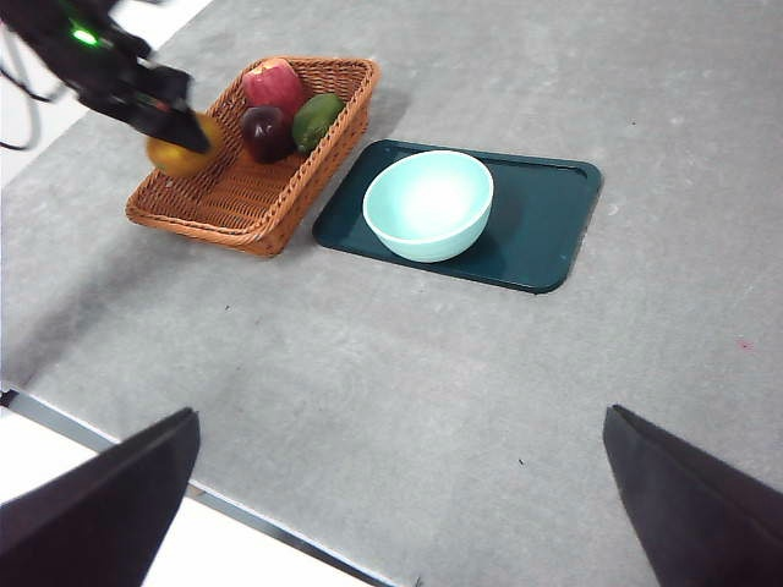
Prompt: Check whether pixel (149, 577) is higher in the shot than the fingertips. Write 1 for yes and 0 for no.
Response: 0

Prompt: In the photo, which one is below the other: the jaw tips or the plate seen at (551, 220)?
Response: the jaw tips

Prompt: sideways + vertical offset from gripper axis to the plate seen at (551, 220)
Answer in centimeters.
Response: right: 14.2 cm, down: 5.4 cm

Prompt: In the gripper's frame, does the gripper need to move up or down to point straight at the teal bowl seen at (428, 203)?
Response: down

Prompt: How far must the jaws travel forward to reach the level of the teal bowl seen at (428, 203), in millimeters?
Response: ~443 mm

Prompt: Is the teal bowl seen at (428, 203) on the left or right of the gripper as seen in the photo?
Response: right

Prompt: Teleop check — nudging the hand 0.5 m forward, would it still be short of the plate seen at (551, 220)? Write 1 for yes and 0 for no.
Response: 0

